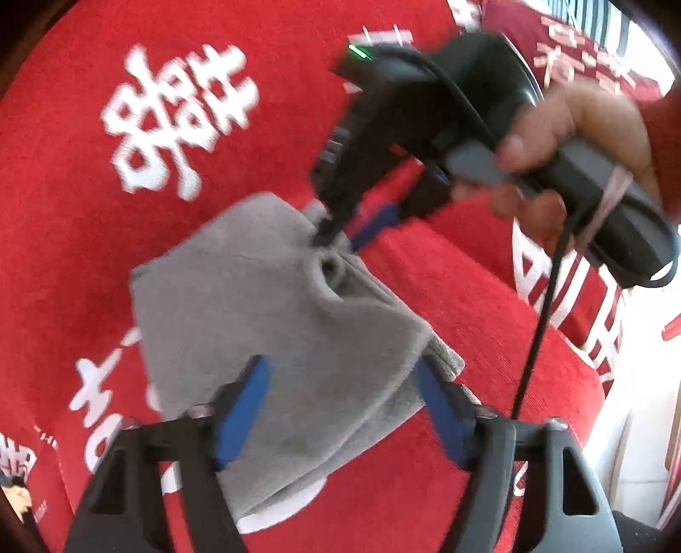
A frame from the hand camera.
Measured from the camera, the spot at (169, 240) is 27.8 cm away.
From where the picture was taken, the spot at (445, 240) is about 26.4 cm away.
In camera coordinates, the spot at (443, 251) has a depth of 25.3 cm.
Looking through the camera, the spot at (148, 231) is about 25.1 cm away.
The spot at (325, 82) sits 29.1 cm from the camera.
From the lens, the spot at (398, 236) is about 26.8 cm away.
